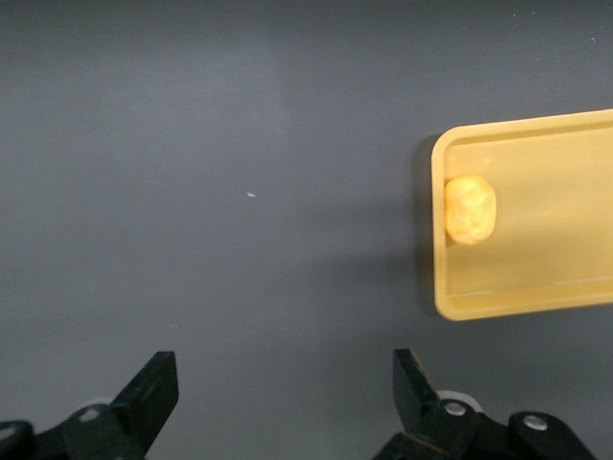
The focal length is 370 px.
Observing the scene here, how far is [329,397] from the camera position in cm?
57.9

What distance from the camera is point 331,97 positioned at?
1.533 feet

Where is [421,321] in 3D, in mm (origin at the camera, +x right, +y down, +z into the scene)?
(167, 130, 550)

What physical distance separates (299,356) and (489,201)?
0.344 meters

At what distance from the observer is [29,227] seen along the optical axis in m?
0.498

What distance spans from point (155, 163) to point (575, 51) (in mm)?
551

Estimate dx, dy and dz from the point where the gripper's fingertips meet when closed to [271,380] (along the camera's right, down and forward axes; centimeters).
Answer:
(-4.8, 16.3, 40.5)

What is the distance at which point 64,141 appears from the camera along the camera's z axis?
0.471 metres

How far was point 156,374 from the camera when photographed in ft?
0.429

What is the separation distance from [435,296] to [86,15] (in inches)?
22.15

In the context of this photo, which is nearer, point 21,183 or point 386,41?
point 386,41

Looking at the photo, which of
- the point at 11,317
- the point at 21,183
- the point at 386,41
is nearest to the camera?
the point at 386,41

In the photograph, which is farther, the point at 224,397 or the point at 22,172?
the point at 224,397

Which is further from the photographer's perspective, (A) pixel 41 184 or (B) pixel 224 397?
(B) pixel 224 397

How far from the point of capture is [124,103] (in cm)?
46.2

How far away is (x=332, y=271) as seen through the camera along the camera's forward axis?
0.526 meters

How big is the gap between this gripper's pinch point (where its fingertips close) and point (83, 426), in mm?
83

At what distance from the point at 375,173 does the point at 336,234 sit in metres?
0.097

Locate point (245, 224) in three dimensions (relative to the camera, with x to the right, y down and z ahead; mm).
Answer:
(-87, -13, 506)

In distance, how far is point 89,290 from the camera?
20.60 inches

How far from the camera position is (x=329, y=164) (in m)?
0.488

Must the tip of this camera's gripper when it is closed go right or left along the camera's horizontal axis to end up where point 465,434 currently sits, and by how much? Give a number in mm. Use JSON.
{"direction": "right", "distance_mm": 50}

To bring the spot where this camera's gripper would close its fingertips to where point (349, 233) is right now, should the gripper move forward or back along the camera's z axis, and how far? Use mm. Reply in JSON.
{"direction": "forward", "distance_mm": 349}

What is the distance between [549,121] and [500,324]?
11.55 inches

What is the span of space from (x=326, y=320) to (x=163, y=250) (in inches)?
9.90

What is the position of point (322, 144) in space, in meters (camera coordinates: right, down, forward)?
(0.017, -0.116, 0.481)

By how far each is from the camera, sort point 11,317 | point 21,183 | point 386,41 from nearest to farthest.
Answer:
1. point 386,41
2. point 21,183
3. point 11,317
